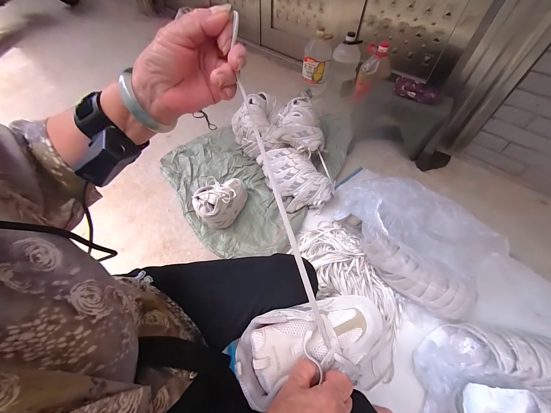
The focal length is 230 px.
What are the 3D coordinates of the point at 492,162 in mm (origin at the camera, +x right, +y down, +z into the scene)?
(993, -203, 1068)

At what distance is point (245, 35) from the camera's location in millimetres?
2055

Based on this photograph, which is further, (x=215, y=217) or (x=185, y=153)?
(x=185, y=153)

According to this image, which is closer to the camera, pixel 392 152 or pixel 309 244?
pixel 309 244

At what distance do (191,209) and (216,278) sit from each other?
1.957 feet

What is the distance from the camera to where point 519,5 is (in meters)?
0.884

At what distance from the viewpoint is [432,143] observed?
1.046 metres

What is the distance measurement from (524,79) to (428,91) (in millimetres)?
322

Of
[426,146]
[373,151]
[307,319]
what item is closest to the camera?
[307,319]

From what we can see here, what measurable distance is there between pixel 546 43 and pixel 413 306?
1.077m

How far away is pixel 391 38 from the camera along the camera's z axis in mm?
1273

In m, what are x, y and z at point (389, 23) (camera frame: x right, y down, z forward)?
(0.607, -0.979, 1.247)

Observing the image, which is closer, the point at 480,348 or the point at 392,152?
the point at 480,348

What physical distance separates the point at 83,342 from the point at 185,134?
49.95 inches

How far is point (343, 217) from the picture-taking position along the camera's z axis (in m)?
0.903

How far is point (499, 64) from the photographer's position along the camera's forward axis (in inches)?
38.72

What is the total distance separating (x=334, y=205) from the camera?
978mm

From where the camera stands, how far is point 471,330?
652 mm

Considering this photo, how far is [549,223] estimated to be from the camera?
38.21 inches

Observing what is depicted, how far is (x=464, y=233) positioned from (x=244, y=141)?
3.033ft

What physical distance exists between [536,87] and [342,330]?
4.106 feet

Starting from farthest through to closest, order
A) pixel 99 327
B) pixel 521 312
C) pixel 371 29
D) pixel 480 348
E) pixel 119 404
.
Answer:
pixel 371 29 > pixel 521 312 > pixel 480 348 > pixel 99 327 > pixel 119 404

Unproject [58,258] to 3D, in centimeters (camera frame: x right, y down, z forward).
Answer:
(-18.1, 4.3, 19.4)
